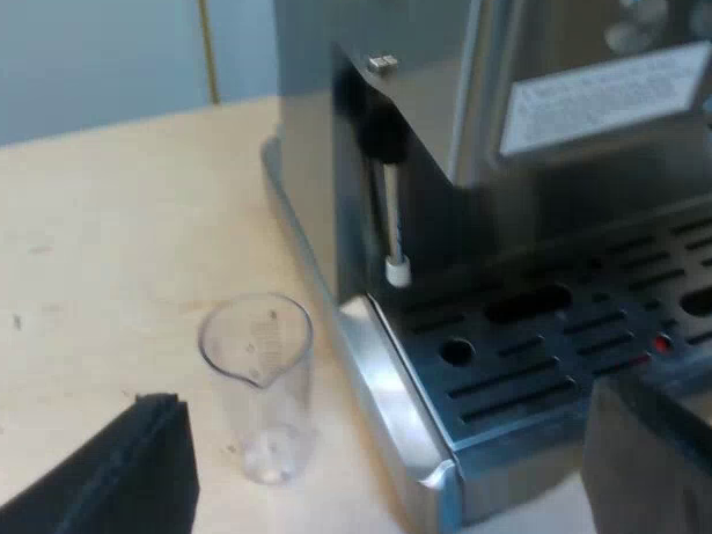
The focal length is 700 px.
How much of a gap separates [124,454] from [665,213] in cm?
44.5

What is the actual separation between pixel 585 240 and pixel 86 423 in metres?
0.33

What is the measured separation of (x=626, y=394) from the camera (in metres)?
0.10

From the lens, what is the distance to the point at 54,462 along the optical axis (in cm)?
40.4

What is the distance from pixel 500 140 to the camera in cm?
21.7

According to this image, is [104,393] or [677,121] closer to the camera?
[677,121]

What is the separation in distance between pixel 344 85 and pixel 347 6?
1.73 inches

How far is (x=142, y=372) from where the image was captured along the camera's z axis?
447 millimetres

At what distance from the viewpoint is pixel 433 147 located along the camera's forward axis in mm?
237

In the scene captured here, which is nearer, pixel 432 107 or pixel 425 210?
pixel 432 107

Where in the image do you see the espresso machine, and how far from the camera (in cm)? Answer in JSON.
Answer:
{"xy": [430, 112], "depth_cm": 23.4}

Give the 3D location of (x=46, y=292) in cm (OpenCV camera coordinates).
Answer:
(-21.5, 1.8, 49.6)

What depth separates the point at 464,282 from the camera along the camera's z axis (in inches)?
16.72

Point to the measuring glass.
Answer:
(258,385)

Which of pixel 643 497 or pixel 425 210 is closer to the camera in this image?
pixel 643 497

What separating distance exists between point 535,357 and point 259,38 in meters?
0.67

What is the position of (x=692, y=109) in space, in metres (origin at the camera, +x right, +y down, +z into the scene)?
(0.114, -0.053, 0.238)

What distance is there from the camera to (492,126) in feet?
0.70

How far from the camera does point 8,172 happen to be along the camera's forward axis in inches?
23.21
